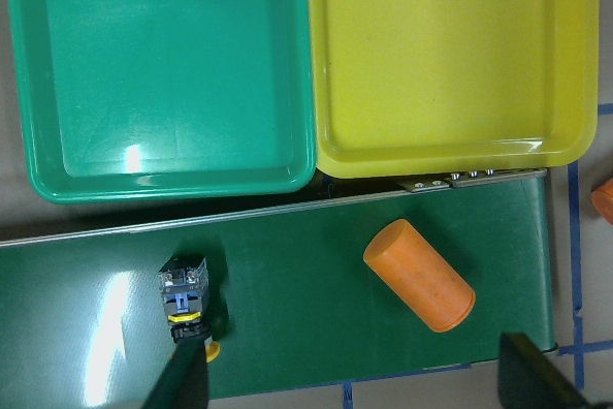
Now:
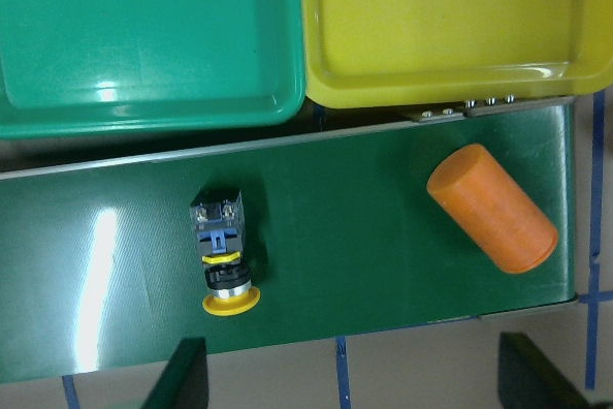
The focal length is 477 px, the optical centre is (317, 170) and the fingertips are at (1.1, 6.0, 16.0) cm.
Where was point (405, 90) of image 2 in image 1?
[400, 163]
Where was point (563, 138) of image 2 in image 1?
[538, 205]
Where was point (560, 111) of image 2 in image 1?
[534, 181]
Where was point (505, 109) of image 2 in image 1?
[484, 182]
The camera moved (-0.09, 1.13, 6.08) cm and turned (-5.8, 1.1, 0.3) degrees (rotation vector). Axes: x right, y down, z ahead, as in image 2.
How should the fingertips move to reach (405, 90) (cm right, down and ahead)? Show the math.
Same point in image 1: (400, 163)
Lens distortion: small
Without the rotation = (400, 163) rotated by (5.8, -1.1, -0.3) degrees = (391, 114)
Disparity in y = 114 - 90 = 24 px
Pixels from centre = 114 - 170 = -56 px
Depth = (focal length × move down - pixels from centre × move ahead) / disparity = (477 × 1.13 - (-56) × 6.08) / 24 = (539.01 - (-340.48)) / 24 = 879.49 / 24 = 36.6 cm
Right of the camera = (x - centre x) × depth / focal length = (405 - 317) × 36.6 / 477 = 6.8 cm
Down from the camera = (y - centre y) × depth / focal length = (90 - 170) × 36.6 / 477 = -6.1 cm
Offset = (right, down, depth) - fingertips = (6.8, -6.1, 36.6) - (1.1, 6.0, 16.0) = (5.7, -12.1, 20.6) cm
Is that point where the fingertips would close? no
